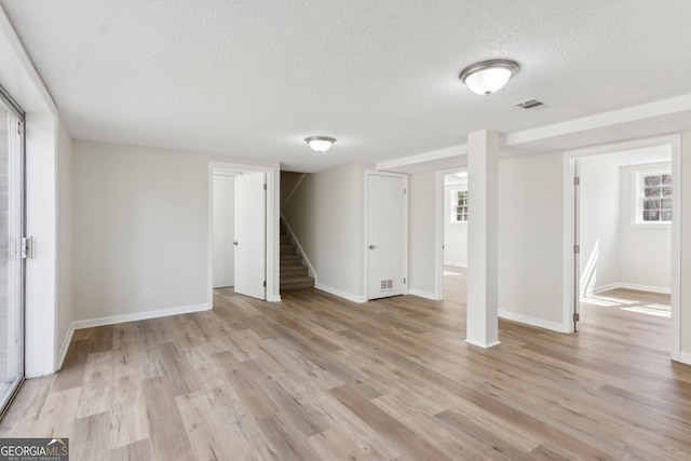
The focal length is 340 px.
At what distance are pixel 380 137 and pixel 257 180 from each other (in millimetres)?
2438

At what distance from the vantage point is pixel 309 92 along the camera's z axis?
100 inches

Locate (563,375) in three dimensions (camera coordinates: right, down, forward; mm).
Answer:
(1796, 1194, 2805)

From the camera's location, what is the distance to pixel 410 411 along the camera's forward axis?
2256 millimetres

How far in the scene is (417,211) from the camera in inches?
229

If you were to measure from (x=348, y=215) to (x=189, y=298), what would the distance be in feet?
8.86

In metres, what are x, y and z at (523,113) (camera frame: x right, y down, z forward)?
(1.56, -1.03, 2.99)

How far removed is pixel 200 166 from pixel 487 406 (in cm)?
442

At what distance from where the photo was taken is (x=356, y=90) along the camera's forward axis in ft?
8.23

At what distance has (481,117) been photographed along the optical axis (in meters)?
3.09

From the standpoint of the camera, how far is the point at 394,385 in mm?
2617

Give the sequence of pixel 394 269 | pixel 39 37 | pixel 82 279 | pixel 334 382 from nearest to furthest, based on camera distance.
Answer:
pixel 39 37
pixel 334 382
pixel 82 279
pixel 394 269

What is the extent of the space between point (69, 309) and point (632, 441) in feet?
16.8

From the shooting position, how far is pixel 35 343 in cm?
274

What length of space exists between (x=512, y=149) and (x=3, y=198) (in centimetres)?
465

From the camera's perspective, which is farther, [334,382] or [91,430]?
[334,382]

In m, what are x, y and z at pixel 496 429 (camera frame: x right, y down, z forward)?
(0.92, 1.21, 2.07)

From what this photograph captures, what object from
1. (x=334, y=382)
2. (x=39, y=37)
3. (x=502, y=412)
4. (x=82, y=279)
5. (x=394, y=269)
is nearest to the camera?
(x=39, y=37)

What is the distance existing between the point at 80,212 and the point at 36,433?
2826 mm

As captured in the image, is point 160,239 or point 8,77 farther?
point 160,239

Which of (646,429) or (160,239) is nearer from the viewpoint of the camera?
(646,429)

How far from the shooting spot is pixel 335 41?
1.84m

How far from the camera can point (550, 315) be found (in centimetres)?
407
